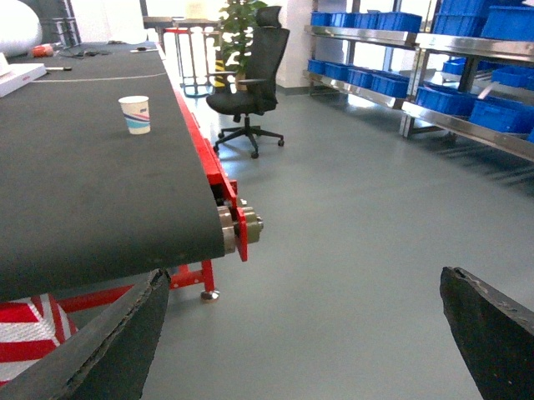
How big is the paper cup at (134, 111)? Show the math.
Real size ~ 9.8 cm
Endpoints: (133, 96), (136, 133)
Apparent size = sqrt((136 - 133)**2 + (133 - 96)**2) = 37 px
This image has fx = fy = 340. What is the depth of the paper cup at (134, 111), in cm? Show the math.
Distance = focal length * real size / apparent size = 340 * 9.8 / 37 = 90.1 cm
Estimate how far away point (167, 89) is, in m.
1.369
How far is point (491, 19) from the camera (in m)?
2.167
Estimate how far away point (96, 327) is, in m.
0.074
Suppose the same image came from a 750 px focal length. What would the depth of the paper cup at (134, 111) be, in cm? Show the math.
Distance = focal length * real size / apparent size = 750 * 9.8 / 37 = 198.6 cm
